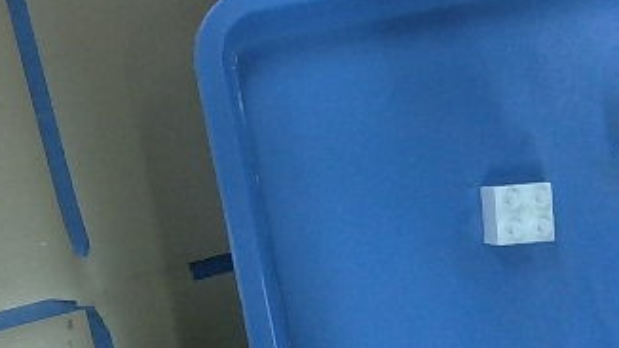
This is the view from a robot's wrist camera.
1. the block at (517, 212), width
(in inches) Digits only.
1.4
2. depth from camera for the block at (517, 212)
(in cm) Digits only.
47.6
